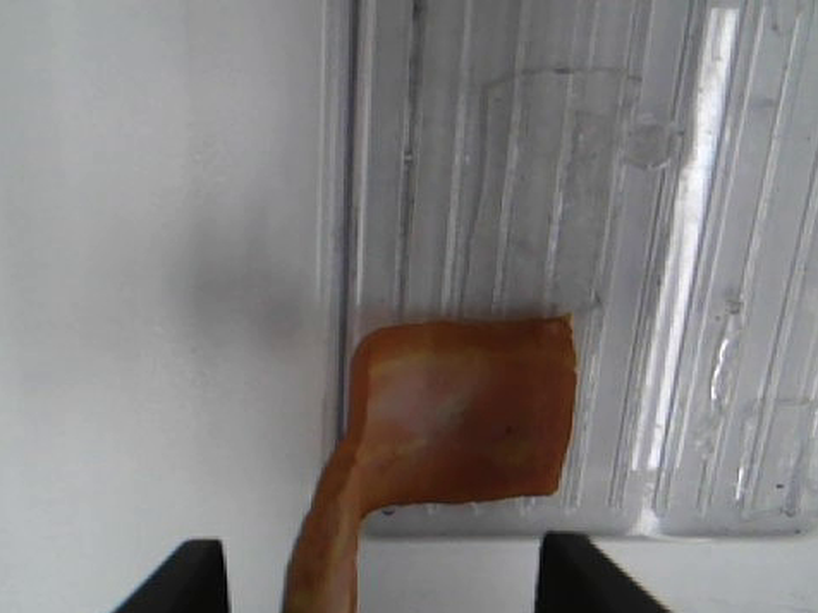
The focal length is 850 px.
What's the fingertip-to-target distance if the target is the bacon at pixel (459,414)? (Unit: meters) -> 0.072
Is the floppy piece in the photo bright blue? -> No, it's orange-brown.
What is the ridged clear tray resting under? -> A floppy orange-brown piece, partly draped over its edge.
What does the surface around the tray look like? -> A plain, pale grey or white surface.
